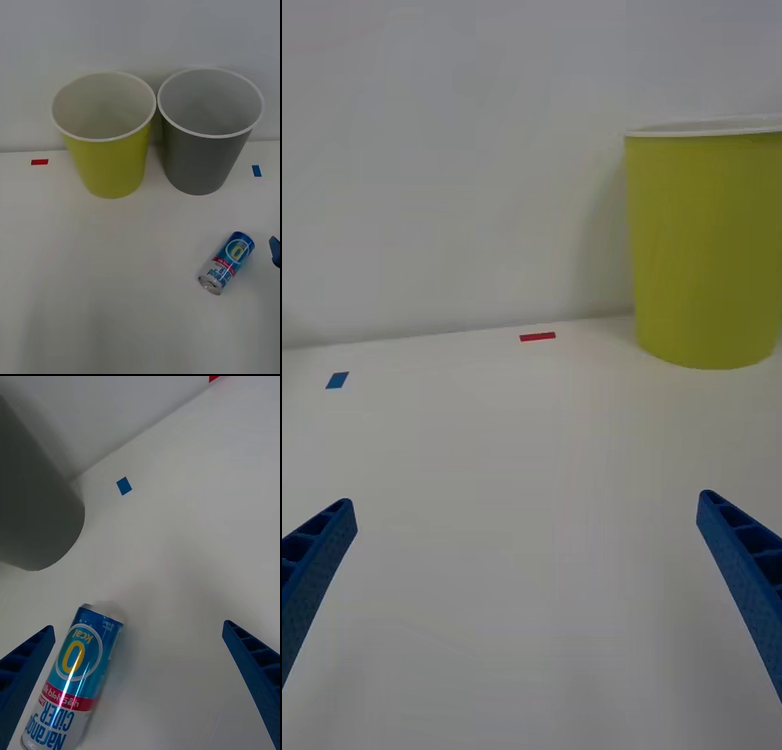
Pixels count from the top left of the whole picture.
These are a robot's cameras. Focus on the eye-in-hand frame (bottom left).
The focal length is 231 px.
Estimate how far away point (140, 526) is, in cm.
32.2
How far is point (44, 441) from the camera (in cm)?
38.8
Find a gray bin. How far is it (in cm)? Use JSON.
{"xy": [29, 505], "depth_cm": 27.9}
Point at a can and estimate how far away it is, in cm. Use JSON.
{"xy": [72, 679], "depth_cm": 20.9}
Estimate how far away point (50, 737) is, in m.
0.19
